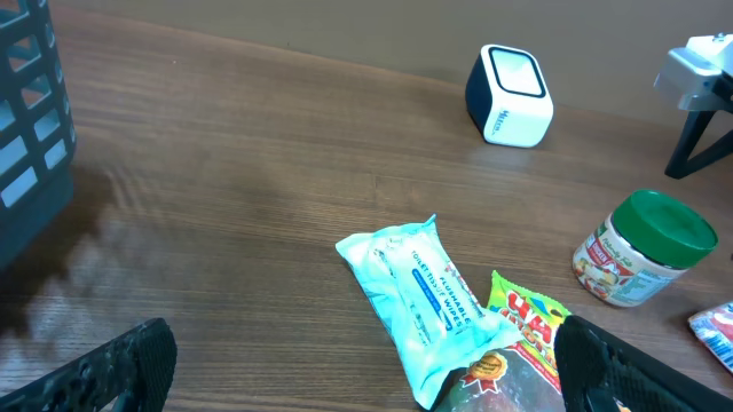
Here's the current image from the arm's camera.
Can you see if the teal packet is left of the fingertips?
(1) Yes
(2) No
2
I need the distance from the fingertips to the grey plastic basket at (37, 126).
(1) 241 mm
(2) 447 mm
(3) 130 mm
1
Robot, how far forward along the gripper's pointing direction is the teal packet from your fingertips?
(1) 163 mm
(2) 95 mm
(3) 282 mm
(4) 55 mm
2
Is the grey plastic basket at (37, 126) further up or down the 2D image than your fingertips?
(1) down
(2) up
2
